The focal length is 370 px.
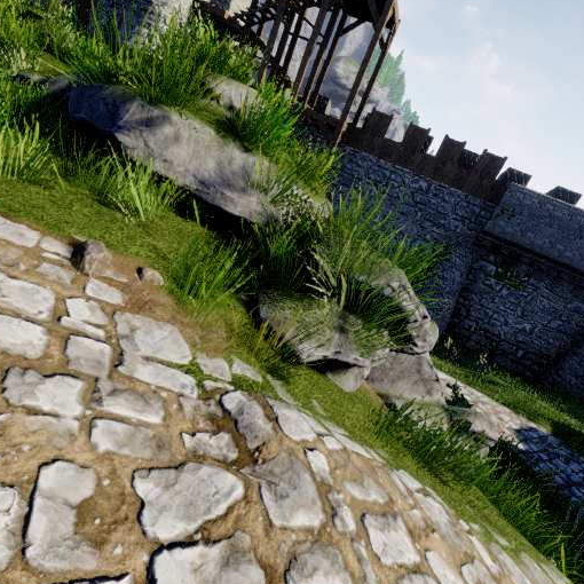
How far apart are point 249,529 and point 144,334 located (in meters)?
1.33

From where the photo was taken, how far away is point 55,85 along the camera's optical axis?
493cm

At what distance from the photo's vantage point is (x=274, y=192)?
4.35 meters

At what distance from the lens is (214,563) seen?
1.41m

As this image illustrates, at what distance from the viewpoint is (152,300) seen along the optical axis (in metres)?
2.69

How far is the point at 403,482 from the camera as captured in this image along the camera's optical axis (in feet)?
8.58

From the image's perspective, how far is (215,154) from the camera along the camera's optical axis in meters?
4.09

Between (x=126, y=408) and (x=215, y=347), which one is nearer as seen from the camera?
(x=126, y=408)

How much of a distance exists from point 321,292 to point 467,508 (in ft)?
7.54

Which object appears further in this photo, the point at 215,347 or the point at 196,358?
the point at 215,347

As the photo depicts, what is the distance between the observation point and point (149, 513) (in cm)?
144

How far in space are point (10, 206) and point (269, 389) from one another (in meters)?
2.30

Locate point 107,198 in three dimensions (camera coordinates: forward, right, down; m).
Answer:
(3.47, -1.80, -0.91)

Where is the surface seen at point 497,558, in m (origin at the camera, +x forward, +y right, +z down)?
(2.65, 1.42, 1.85)

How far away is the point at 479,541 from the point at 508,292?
67.7ft

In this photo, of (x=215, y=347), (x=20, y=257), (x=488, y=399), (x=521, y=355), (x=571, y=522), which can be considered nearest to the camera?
(x=20, y=257)

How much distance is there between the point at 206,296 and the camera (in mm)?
2941

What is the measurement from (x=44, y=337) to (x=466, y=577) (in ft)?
8.85

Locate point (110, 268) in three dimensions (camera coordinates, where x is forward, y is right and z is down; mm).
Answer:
(2662, -1351, -176)

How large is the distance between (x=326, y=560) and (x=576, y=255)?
22052 mm

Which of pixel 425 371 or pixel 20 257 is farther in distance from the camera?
pixel 425 371

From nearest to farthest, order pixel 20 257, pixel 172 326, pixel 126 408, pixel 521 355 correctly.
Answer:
pixel 126 408, pixel 20 257, pixel 172 326, pixel 521 355

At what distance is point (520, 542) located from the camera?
3401 mm
